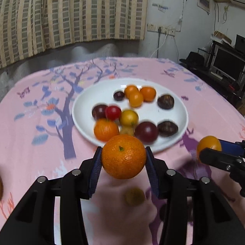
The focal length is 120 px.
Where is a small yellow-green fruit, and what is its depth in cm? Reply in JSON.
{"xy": [134, 196], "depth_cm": 13.5}
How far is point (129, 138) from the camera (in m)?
0.111
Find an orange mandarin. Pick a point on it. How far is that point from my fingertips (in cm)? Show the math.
Where the fingertips would meet: at (123, 151), depth ≈ 13.1 cm
Orange mandarin: at (123, 155), depth ≈ 9.9 cm
Ahead = object depth − fingertip depth = 9.9 − 13.1 = -3.2 cm
Right of the fingertips ≈ 0.1 cm
Down from the fingertips ≈ -0.4 cm
Distance = √(ahead² + right² + down²) = √((-3.2)² + 0.1² + (-0.4)²) = 3.2 cm
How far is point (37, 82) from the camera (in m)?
0.384
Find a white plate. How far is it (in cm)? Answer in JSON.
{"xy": [88, 97], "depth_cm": 28.9}
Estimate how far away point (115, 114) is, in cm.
21.1
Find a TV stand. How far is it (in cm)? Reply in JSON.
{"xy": [208, 75], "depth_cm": 83.6}
